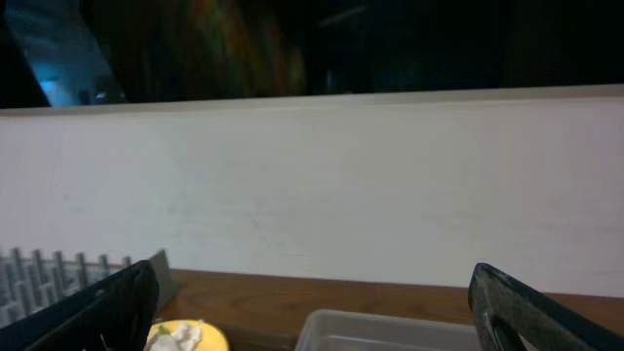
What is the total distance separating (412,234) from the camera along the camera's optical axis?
612mm

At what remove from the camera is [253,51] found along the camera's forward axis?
67.6 centimetres

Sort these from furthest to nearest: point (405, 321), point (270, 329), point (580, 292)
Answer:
1. point (580, 292)
2. point (270, 329)
3. point (405, 321)

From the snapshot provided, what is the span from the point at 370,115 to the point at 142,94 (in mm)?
532

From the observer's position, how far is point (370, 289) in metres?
0.625

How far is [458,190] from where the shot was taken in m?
0.579

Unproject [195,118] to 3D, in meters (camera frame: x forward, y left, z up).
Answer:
(0.649, 0.234, 0.114)

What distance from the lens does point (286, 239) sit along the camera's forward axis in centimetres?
66.2

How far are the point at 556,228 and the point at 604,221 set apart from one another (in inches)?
2.91

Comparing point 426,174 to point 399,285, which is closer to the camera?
point 426,174

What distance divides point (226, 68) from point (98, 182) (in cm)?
39.3

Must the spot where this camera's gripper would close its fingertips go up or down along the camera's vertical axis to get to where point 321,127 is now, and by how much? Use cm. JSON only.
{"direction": "up", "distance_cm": 12.4}

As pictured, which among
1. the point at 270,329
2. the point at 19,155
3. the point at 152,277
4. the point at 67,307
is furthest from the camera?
the point at 19,155

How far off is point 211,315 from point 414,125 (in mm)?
498

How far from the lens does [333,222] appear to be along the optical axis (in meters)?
0.636

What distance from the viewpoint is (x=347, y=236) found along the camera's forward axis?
637 millimetres

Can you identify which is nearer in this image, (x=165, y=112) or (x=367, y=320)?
(x=367, y=320)

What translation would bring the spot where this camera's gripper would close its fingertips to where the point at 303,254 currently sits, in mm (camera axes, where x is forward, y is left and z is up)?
(568, 11, -134)

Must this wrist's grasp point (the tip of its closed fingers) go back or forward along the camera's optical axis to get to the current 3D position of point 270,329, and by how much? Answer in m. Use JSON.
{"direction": "forward", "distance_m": 0.421}

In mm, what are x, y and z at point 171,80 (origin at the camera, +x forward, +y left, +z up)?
(719, 315, 214)

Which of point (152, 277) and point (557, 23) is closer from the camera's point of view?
point (152, 277)

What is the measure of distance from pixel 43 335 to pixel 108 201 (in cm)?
78.3

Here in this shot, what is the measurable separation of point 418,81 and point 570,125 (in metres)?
0.265

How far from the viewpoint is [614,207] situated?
1.756 ft

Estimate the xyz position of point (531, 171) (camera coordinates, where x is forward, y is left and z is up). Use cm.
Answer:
(54.9, -39.0, 0.5)

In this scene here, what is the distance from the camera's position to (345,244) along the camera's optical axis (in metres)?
0.641

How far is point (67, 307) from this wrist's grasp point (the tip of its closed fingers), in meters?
0.059
